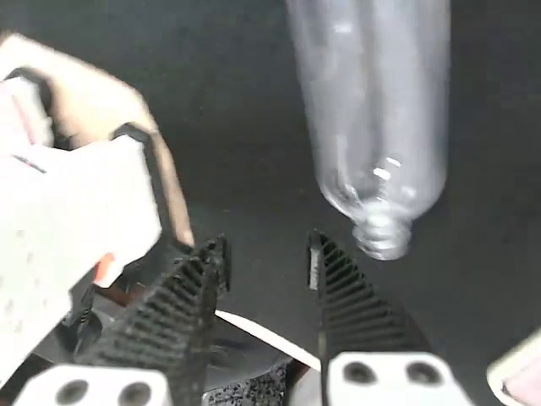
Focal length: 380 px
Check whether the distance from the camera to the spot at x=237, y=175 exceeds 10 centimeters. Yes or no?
Yes

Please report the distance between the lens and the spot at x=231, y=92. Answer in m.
About 0.164 meters

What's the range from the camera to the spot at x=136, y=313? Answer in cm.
About 9.6 centimeters

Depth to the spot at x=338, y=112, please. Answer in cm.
About 15.0 centimeters

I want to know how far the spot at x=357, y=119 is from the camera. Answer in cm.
About 14.8 centimeters

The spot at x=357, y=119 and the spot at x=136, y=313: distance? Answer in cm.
About 10.4 centimeters

